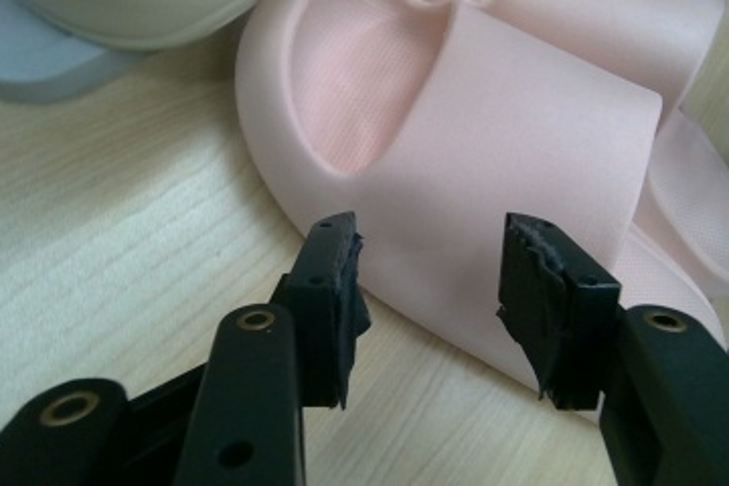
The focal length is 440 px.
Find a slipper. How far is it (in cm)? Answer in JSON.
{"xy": [426, 122], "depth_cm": 12.9}
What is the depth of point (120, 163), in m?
0.143
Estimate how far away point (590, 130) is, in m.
0.129
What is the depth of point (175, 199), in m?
0.147
